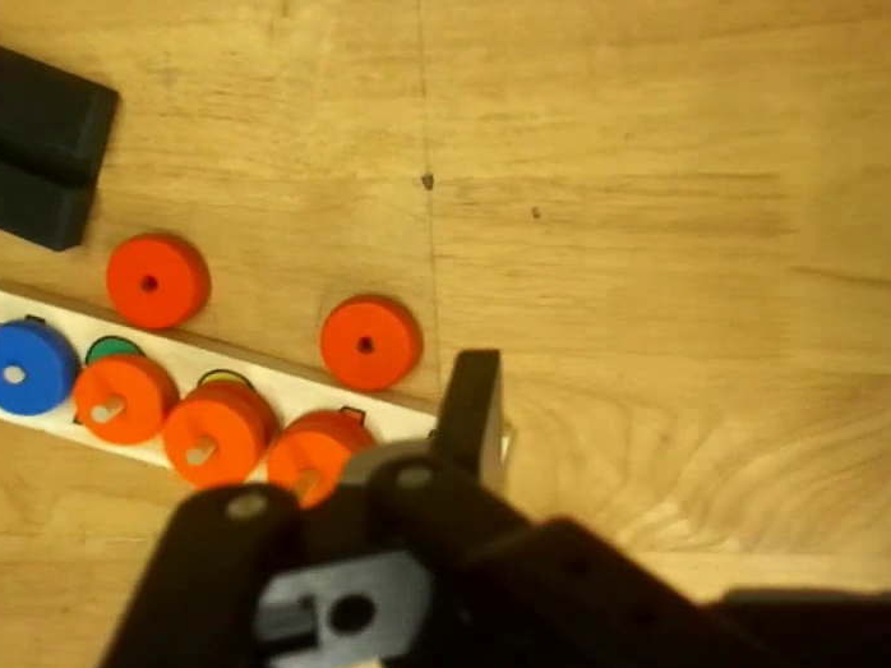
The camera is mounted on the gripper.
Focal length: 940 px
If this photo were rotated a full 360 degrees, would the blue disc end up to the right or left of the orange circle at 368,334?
left
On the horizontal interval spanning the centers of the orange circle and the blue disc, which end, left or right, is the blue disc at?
left
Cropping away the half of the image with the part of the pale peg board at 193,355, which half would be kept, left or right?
right
